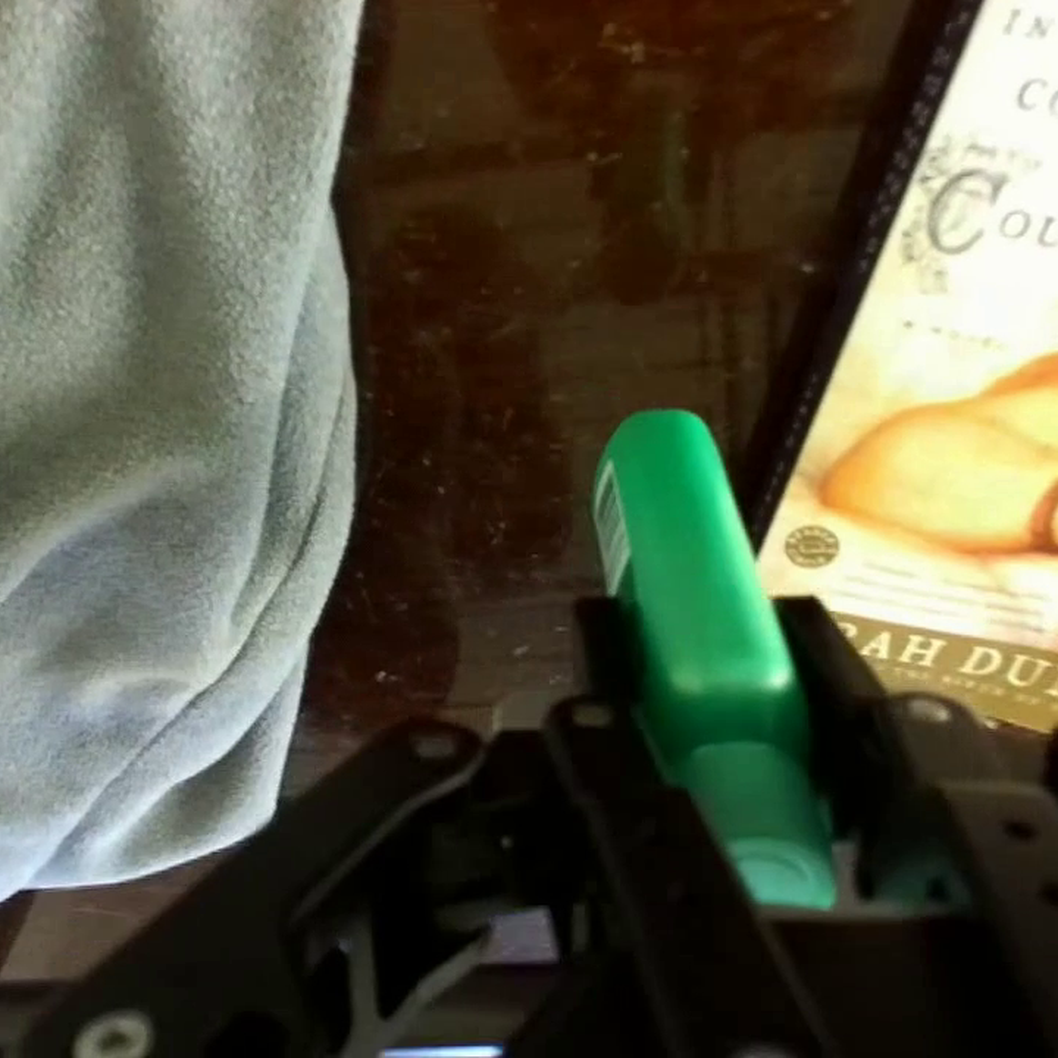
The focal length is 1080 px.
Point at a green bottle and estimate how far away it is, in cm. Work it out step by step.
Location: (720, 692)
Opposite edges: (643, 689), (785, 643)
Span in pixels = sqrt((785 - 643)**2 + (689 - 643)**2) = 149 px
Physical span ~ 2.0 cm
Distance = focal length * physical span / span in pixels = 1080 * 2.0 / 149 = 14.5 cm
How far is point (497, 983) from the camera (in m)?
0.18
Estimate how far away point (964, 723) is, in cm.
12.5
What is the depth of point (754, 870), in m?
0.12
